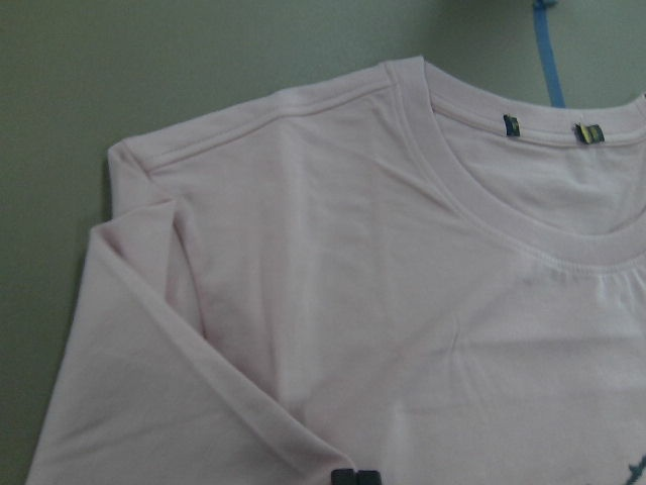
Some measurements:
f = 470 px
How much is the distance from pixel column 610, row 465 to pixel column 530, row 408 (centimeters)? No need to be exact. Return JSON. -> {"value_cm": 5}
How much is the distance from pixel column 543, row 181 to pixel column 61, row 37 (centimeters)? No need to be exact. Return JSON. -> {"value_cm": 23}
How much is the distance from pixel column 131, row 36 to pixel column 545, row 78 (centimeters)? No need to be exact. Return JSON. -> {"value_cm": 22}
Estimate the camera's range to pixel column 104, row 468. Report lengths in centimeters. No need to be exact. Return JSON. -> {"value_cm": 16}
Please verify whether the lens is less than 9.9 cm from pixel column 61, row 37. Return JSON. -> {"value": false}
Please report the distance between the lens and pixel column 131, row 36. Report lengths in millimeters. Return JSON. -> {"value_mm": 202}
